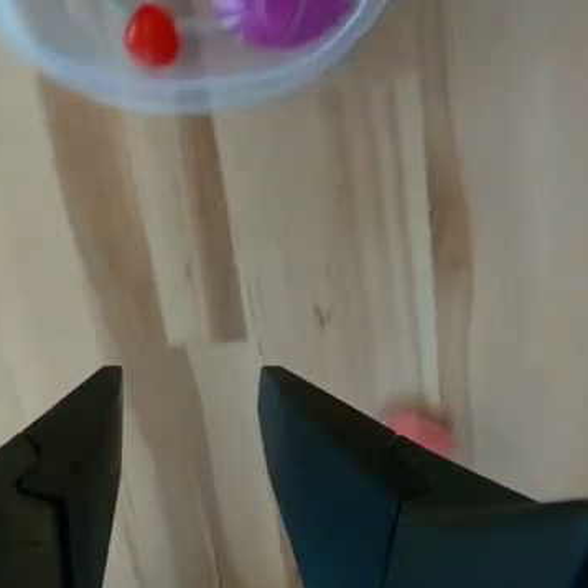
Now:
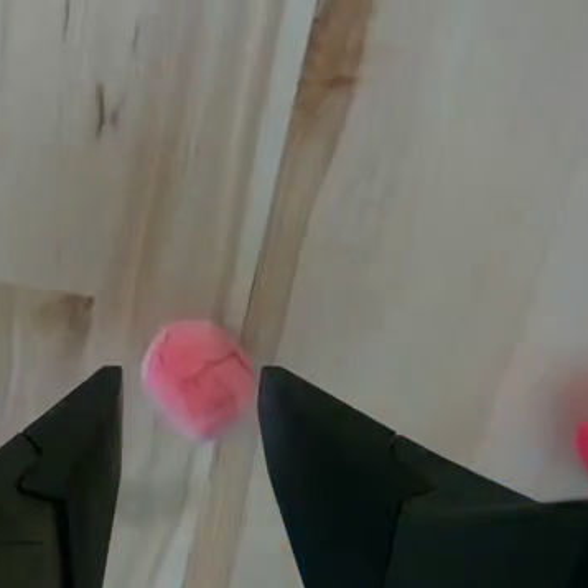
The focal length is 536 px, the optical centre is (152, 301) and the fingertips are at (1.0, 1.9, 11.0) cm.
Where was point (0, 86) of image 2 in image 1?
[265, 317]
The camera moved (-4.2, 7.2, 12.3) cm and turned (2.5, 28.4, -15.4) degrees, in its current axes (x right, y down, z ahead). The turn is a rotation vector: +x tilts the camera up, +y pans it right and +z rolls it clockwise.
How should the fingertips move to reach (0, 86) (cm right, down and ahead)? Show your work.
In image 1: (265, 317)
Lens distortion: small
Corrected for the turn = (265, 317) rotated by (-2.5, -28.4, 15.4) degrees = (-16, 335)
Parallax in y = 335 − 86 = 249 px
Pixels from centre = 335 − 301 = 34 px
Depth = (focal length × move down − pixels from centre × move ahead) ÷ parallax = (536 × 7.2 − 34 × 12.3) ÷ 249 = (3859.2 − 418.2) ÷ 249 = 3441 ÷ 249 = 13.8 cm
Right of the camera = (x − centre x) × depth ÷ focal length = (0 − 152) × 13.8 ÷ 536 = -3.9 cm
Down from the camera = (y − centre y) × depth ÷ focal length = (86 − 301) × 13.8 ÷ 536 = -5.5 cm
From the fingertips = (right, down, depth) − fingertips = (-3.9, -5.5, 13.8) − (1.0, 1.9, 11.0) = (-4.9, -7.4, 2.8) cm
Between the fingers? no
